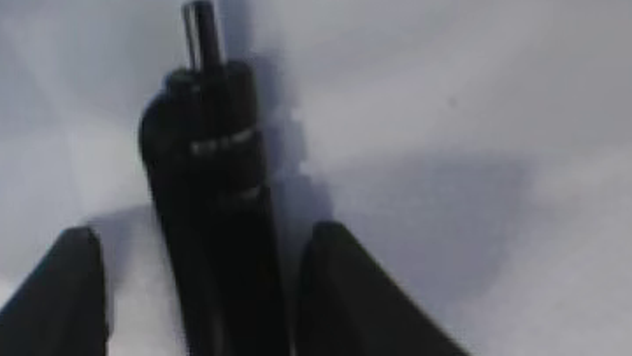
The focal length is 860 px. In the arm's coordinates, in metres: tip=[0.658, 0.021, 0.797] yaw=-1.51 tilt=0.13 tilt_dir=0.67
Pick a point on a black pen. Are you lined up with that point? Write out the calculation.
Black pen: pixel (218, 193)
Spot straight below the gripper: (195, 251)
Offset right in the image ~ 0.004 m
Offset up in the image ~ 0.013 m
Image right, in the arm's axes = (cos(yaw), sin(yaw)) = (cos(-1.51), sin(-1.51)) = (0.061, -0.998)
Image up, in the arm's axes = (-sin(yaw), cos(yaw)) = (0.998, 0.061)
Move = offset right * image right + offset up * image up = 0.004 * (0.061, -0.998) + 0.013 * (0.998, 0.061) = (0.013, -0.003) m
Goal = tip + move = (0.658, 0.021) + (0.013, -0.003) = (0.671, 0.018) m
Length of the move = sqrt(0.013**2 + (-0.003)**2) = 0.013 m
Lined up (within 0.02 m)? 0.013 < 0.02, so yes
